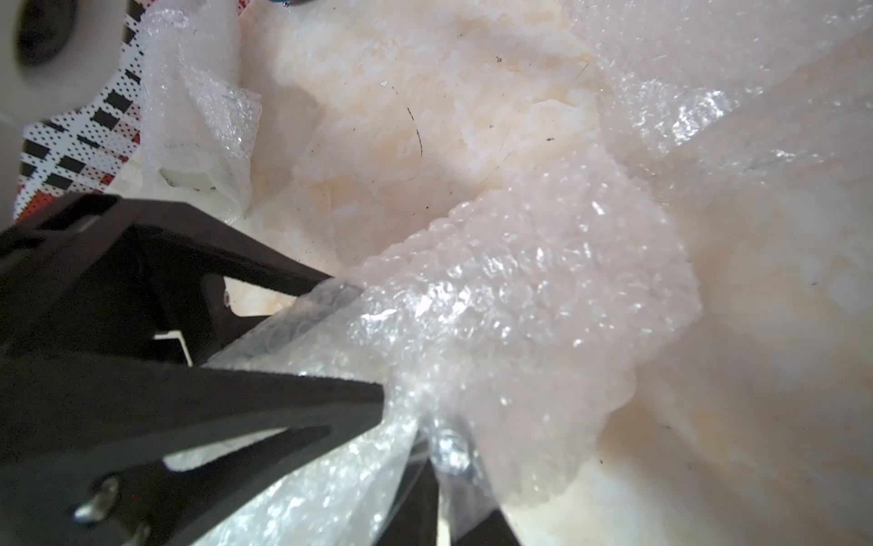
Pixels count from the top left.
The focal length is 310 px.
Input: hmm, the bubble wrap located at (201, 114)... left of my hand or right?
Output: left
Input: How far away along the pointing direction is the bubble wrap located at (201, 114) from the gripper fingertips (millimetres)? Leave out the unit.
Output: 228
Input: What is the vertical displacement of the bubble wrap located at (201, 114) from the gripper axis in the gripper's frame (millimetres)? Leave out the unit. Count down as positive.
Output: -81
